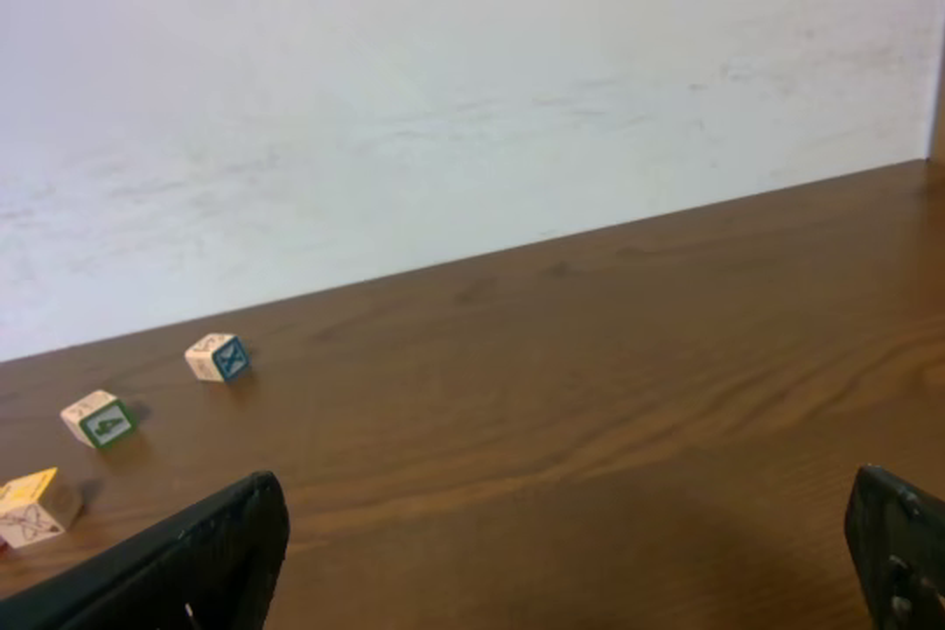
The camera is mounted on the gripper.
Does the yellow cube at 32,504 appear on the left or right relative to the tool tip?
left
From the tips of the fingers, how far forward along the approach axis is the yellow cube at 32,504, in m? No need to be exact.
0.18
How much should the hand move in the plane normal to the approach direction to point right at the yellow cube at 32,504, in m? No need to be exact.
left by 0.31, down by 0.17
